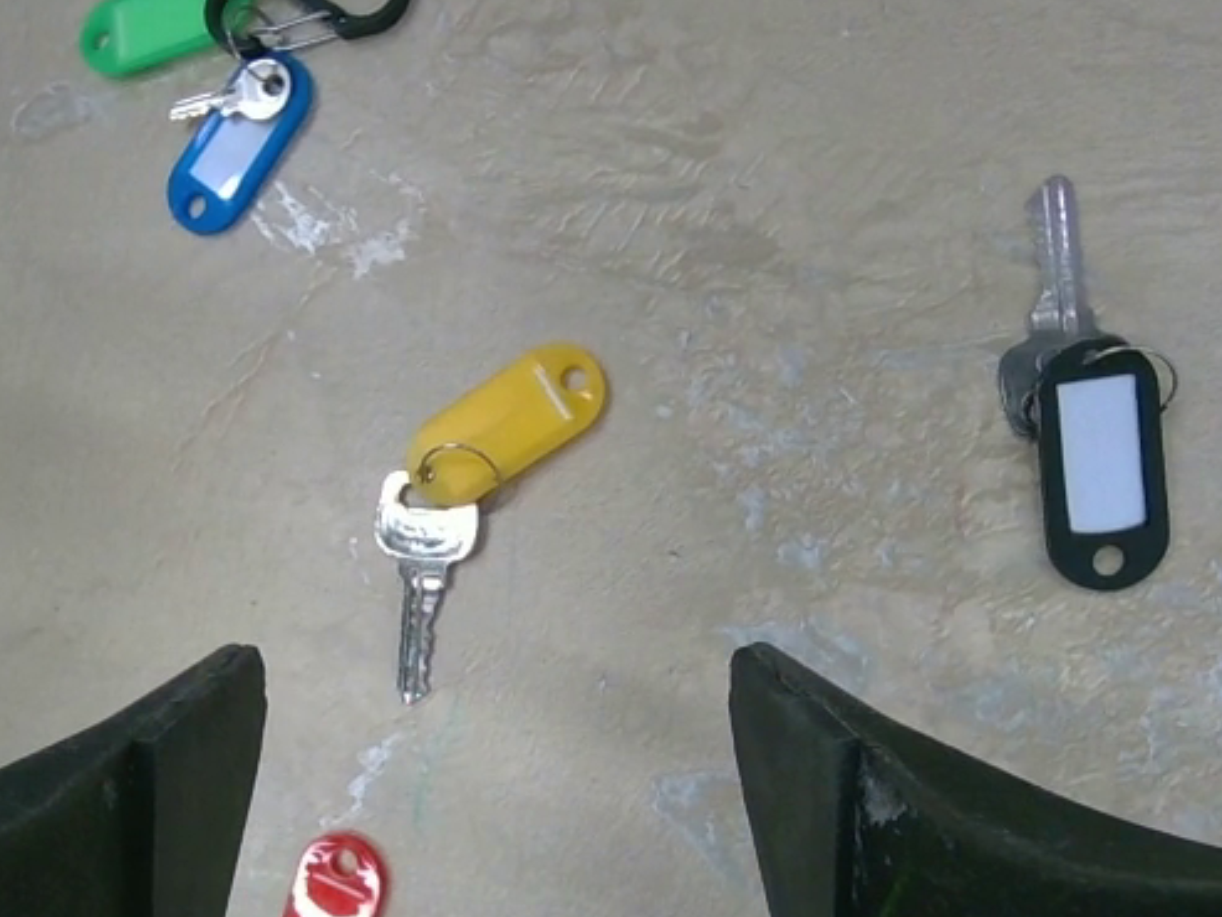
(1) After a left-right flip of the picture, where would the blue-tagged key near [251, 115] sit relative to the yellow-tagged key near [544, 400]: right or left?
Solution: right
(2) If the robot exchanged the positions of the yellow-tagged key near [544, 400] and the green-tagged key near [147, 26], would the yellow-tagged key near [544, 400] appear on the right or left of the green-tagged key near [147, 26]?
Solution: left
